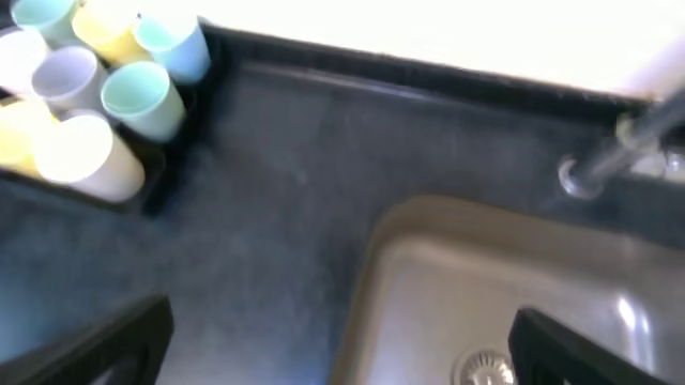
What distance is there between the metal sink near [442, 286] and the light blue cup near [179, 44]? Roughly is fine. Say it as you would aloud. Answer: Forty-one centimetres.
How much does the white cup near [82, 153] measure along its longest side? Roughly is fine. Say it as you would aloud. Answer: Ten centimetres.
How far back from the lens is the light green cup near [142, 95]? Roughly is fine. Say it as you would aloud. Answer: Forty-two centimetres.
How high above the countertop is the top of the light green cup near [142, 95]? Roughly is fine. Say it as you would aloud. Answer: Nine centimetres.
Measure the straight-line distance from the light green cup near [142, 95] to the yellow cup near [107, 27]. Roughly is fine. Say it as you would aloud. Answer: Twelve centimetres.
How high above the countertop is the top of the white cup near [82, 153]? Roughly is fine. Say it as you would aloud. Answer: Nine centimetres.
